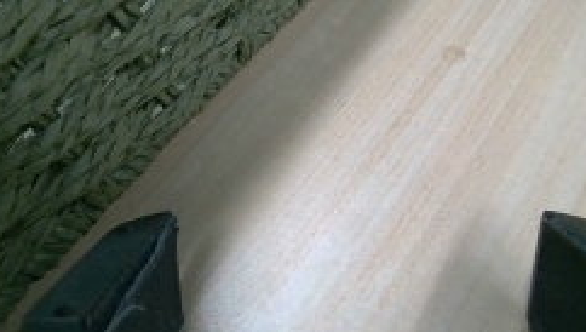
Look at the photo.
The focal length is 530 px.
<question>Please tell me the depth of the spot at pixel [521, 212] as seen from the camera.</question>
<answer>Somewhere near 11.4 centimetres.</answer>
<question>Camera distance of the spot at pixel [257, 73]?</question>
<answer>That's 13.9 centimetres.</answer>
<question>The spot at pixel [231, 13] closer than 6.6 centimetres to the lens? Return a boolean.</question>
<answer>False</answer>
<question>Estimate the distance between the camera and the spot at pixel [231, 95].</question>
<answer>It's about 13.4 centimetres away.</answer>
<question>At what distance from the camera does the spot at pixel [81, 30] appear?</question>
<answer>9.1 centimetres or so.</answer>
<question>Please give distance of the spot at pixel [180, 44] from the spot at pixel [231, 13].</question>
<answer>My estimate is 1.7 centimetres.</answer>
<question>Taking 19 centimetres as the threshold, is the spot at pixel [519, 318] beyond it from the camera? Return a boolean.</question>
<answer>False</answer>
